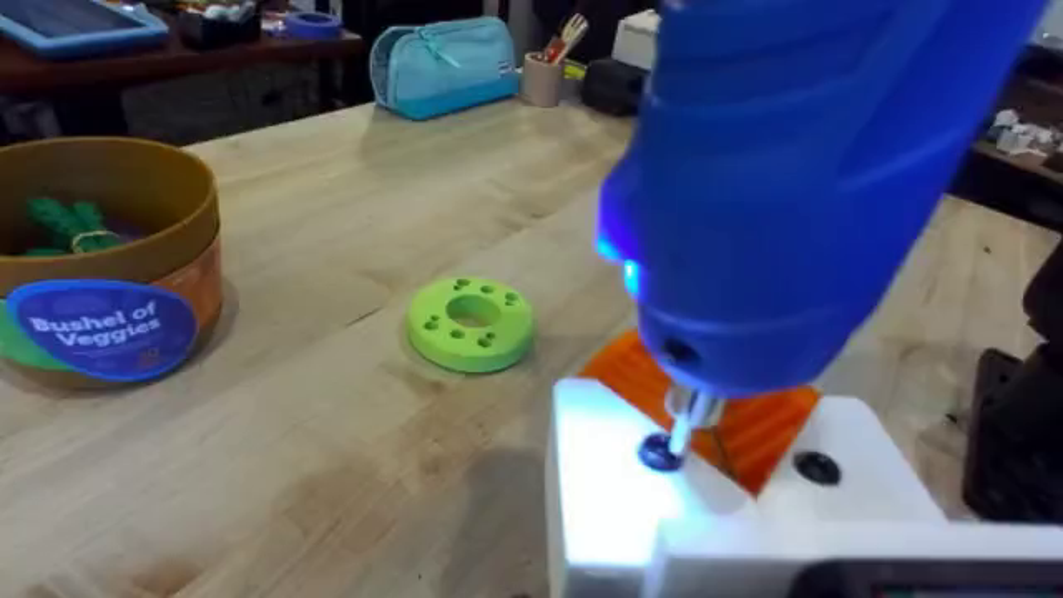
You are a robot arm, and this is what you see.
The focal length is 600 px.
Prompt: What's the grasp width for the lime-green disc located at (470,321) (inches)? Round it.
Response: 3 in

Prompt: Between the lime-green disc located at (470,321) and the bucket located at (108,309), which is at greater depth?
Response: the lime-green disc

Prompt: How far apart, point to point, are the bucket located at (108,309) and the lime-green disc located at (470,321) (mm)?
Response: 219 mm

